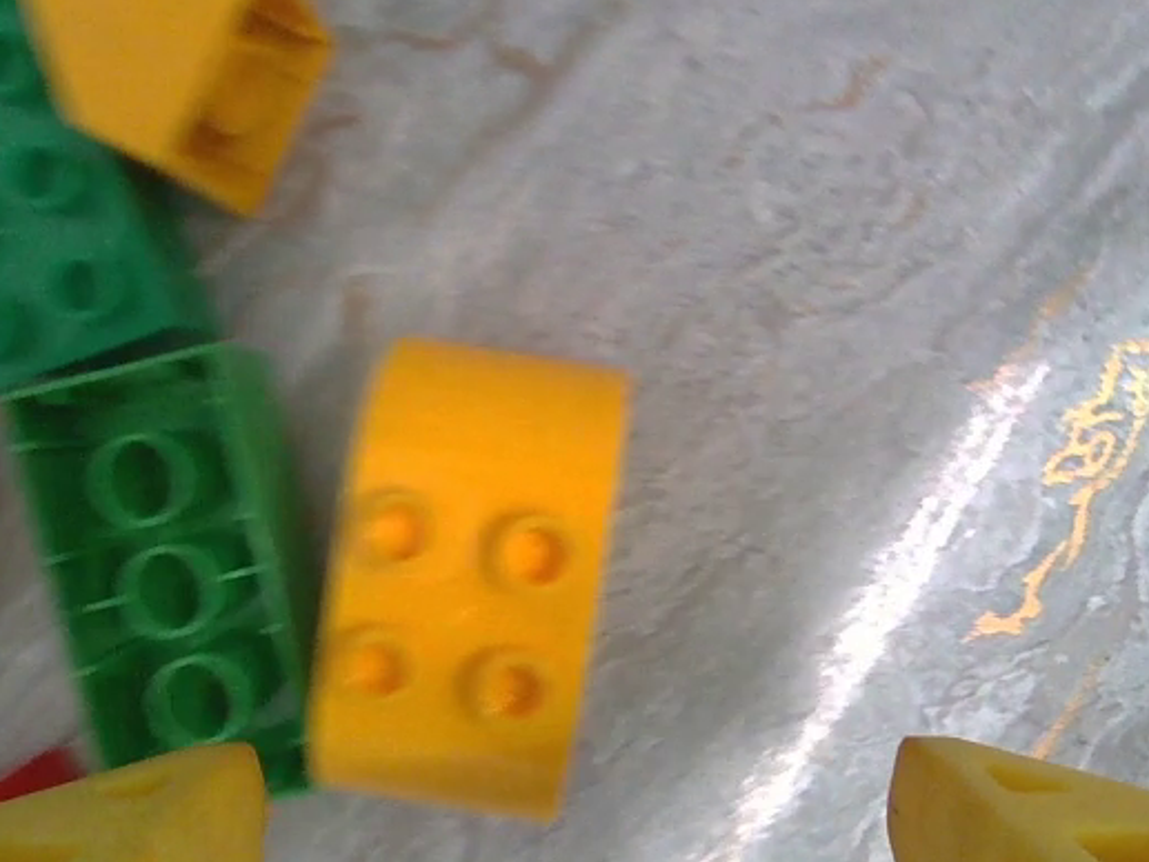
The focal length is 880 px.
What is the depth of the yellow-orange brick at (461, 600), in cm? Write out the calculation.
Actual size ≈ 5.8 cm
Edges: (428, 801), (503, 354)
Size in the image = √((503 − 428)² + (801 − 354)²) = 453 px
Distance = focal length × actual size ÷ size in the image = 880 × 5.8 ÷ 453 = 11.3 cm
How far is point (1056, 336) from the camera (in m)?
0.138
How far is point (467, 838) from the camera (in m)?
0.144
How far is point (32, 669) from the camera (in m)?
0.143
